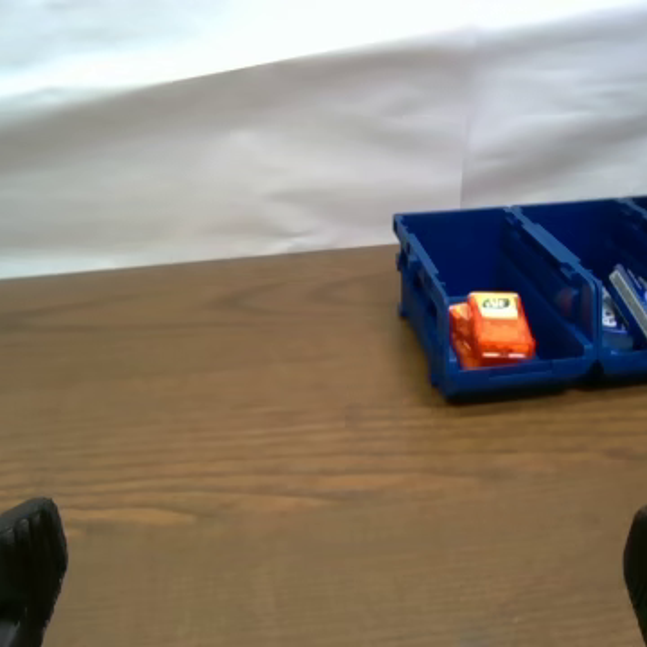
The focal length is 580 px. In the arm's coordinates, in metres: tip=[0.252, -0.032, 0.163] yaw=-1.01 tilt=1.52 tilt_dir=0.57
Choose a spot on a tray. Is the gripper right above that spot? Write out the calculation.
Tray: pixel (507, 367)
Spot straight below the gripper: below the picture
Error right in the picture ≈ 0.091 m
Error up in the picture ≈ 0.251 m
Picture right, in the arm's axes = (cos(yaw), sin(yaw)) = (cos(-1.01), sin(-1.01)) = (0.532, -0.847)
Picture up, in the arm's axes = (-sin(yaw), cos(yaw)) = (0.847, 0.532)
Move = error right · picture right + error up · picture up = 0.091 · (0.532, -0.847) + 0.251 · (0.847, 0.532) = (0.261, 0.056) m
Goal = tip + move = (0.252, -0.032) + (0.261, 0.056) = (0.513, 0.024) m
Length of the move = √(0.261² + 0.056²) = 0.267 m
Lined up (within 0.02 m)? 0.267 ≥ 0.02, so no
